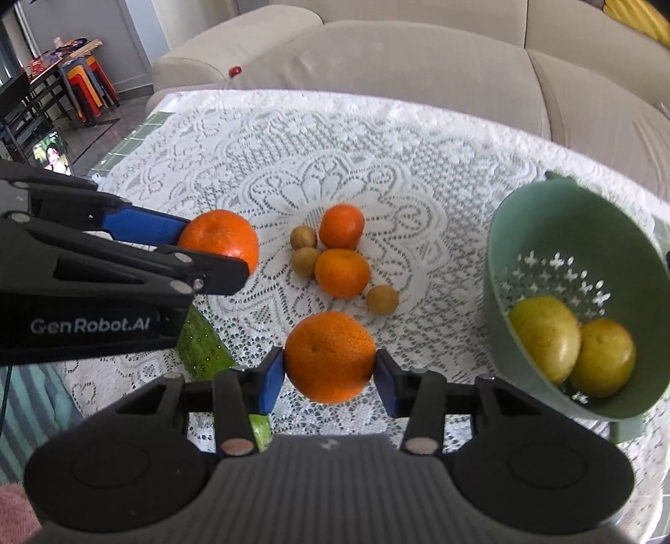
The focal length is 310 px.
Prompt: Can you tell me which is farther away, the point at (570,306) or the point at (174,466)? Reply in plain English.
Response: It would be the point at (570,306).

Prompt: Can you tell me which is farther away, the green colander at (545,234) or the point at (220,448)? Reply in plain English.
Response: It would be the green colander at (545,234).

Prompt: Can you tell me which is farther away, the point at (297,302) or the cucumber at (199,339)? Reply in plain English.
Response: It would be the point at (297,302).

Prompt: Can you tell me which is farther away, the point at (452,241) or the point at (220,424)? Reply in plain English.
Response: It would be the point at (452,241).

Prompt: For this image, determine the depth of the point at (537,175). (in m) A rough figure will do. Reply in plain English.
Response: The depth is 0.32 metres.

